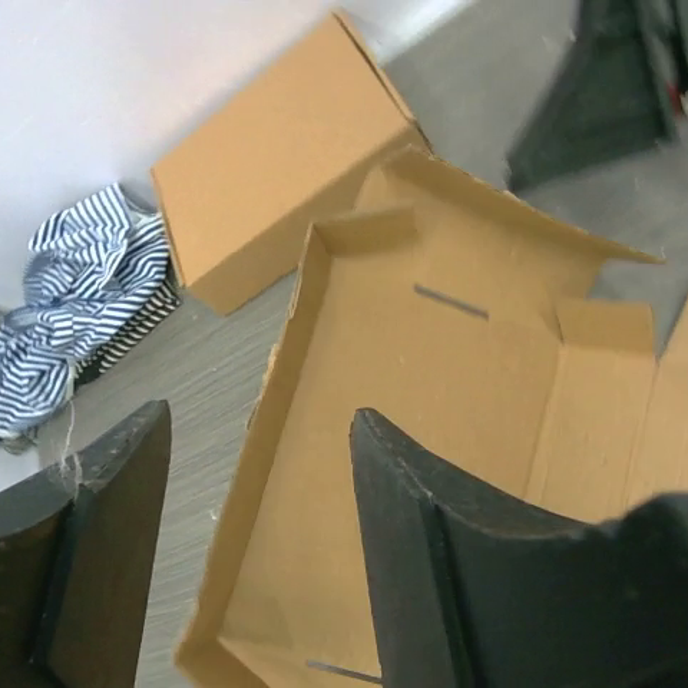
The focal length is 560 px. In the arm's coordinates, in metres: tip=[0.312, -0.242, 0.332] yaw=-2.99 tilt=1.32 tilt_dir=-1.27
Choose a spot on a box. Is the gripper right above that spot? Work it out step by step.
Box: at (283, 158)
Spot straight below the gripper: (477, 521)
Error right in the image ~ -0.119 m
Error up in the image ~ 0.329 m
Image right, in the arm's axes = (cos(yaw), sin(yaw)) = (cos(-2.99), sin(-2.99)) = (-0.989, -0.151)
Image up, in the arm's axes = (-sin(yaw), cos(yaw)) = (0.151, -0.989)
Move = error right * image right + error up * image up = -0.119 * (-0.989, -0.151) + 0.329 * (0.151, -0.989) = (0.167, -0.307) m
Target = tip + move = (0.312, -0.242) + (0.167, -0.307) = (0.479, -0.549) m
Length of the move = sqrt(0.167**2 + (-0.307)**2) = 0.349 m
Lined up (within 0.02 m)? 0.349 >= 0.02, so no
